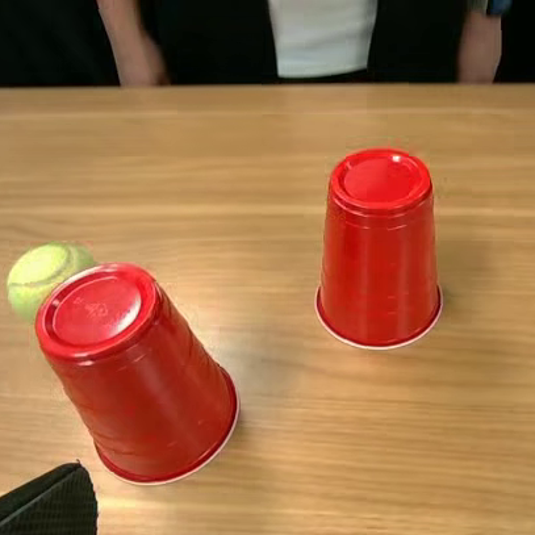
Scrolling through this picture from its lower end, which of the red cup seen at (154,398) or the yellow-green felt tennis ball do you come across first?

The red cup

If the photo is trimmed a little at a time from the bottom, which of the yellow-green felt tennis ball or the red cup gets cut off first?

The red cup

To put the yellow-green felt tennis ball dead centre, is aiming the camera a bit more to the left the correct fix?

Yes

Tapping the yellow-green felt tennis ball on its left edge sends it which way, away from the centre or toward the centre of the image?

Toward the centre

